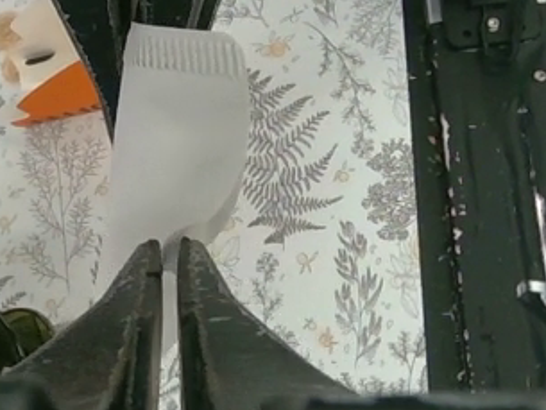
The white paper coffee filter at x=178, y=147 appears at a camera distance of 5.9 inches.
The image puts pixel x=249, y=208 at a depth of 22.8 inches.
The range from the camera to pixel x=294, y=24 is 23.8 inches.
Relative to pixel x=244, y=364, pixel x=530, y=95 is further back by 18.9 inches.
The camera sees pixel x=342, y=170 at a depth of 22.7 inches.
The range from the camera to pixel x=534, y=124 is 22.1 inches.
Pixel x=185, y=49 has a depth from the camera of 5.7 inches.
